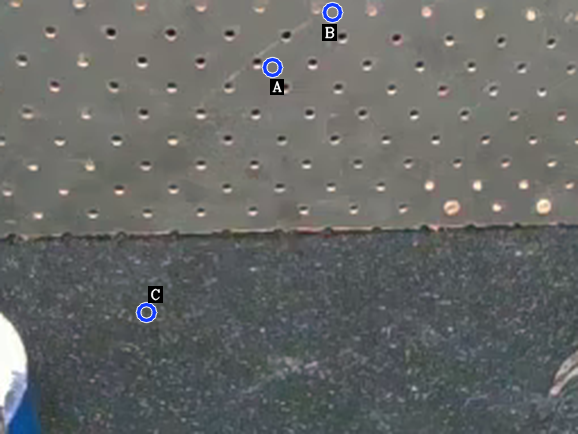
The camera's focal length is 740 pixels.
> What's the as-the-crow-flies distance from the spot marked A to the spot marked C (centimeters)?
12.3 cm
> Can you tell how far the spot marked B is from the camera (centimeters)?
32.5 cm
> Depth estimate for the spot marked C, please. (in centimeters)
33.2 cm
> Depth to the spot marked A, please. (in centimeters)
33.6 cm
